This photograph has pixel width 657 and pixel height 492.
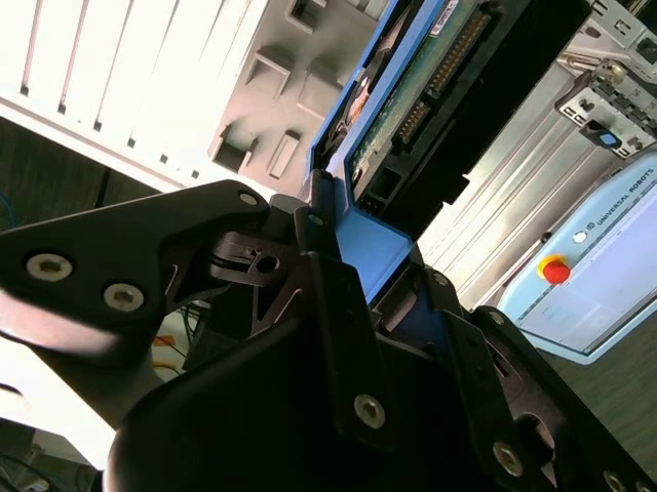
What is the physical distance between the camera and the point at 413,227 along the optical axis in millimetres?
137

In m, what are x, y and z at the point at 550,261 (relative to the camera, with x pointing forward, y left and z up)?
(0.511, -0.282, -0.023)

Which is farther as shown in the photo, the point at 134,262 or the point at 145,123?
the point at 145,123

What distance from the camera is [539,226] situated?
21.16 inches

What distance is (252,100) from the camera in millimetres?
441

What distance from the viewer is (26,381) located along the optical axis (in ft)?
0.232

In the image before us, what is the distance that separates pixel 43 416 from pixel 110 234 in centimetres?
3.5

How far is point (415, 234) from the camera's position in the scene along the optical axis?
139 mm

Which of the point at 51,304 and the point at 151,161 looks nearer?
the point at 51,304

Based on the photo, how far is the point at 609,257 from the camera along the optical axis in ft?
1.689

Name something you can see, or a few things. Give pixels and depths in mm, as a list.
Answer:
- disk (431, 77): 121 mm

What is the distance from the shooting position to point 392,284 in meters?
0.141

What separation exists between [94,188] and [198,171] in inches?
43.69

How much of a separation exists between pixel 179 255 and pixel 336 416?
52mm

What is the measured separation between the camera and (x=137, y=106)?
0.454 meters

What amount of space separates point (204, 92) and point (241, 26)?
3.19 inches

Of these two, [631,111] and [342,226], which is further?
[631,111]

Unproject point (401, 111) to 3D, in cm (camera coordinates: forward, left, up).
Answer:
(13.2, -2.4, 4.3)
